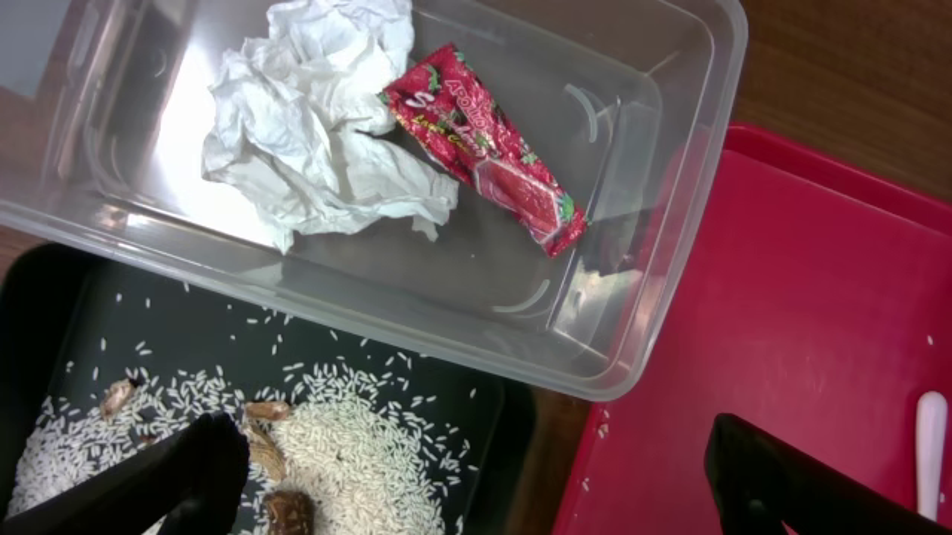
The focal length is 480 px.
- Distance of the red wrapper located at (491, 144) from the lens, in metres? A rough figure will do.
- Roughly 0.28 metres
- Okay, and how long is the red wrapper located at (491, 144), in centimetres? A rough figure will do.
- Roughly 14 centimetres
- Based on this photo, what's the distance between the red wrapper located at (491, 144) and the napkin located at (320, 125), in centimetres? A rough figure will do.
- Roughly 9 centimetres
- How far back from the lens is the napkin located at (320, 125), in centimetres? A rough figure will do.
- Roughly 24 centimetres
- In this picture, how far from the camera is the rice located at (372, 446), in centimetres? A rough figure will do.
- Roughly 28 centimetres
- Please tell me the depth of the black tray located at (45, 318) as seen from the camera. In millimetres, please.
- Roughly 252 millimetres
